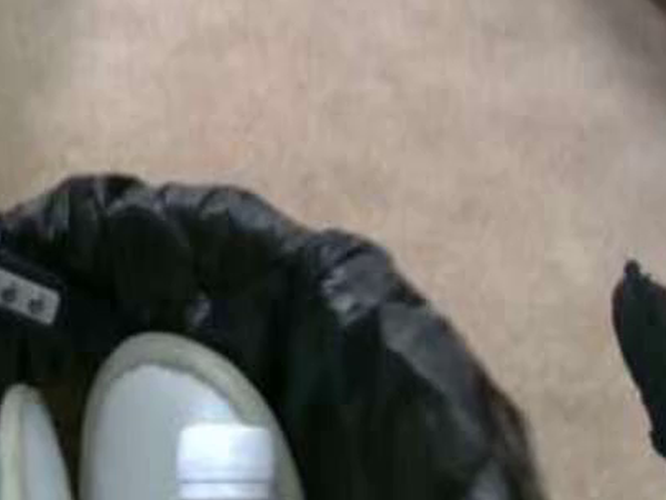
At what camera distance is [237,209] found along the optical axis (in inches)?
10.84

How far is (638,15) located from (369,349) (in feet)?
4.393

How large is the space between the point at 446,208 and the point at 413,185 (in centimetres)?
4.4

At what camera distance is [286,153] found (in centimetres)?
93.7

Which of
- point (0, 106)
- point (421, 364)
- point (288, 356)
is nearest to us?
point (421, 364)

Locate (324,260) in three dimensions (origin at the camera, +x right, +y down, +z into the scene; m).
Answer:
(-0.004, 0.003, 0.265)

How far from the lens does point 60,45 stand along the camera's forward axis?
99.5 cm

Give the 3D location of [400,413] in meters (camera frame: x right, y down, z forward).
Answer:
(0.019, 0.036, 0.236)

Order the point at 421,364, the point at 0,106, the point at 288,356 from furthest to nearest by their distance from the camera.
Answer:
the point at 0,106 → the point at 288,356 → the point at 421,364

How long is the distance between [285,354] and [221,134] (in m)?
0.684

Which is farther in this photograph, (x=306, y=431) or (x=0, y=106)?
(x=0, y=106)

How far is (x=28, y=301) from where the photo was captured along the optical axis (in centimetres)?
27.8

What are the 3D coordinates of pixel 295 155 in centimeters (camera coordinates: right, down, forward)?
(-4.8, -8.3, 94.1)

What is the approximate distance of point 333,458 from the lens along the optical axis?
0.845 ft

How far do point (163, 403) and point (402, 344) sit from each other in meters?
0.090

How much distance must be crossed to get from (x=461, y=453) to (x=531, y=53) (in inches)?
43.65

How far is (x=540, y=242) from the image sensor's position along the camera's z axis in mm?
921

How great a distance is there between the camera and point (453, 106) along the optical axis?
1.100 meters

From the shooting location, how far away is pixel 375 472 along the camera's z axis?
0.800ft

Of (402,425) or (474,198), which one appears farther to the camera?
(474,198)

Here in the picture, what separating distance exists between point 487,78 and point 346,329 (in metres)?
0.968

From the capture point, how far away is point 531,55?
49.35 inches

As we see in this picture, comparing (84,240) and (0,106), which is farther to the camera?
(0,106)
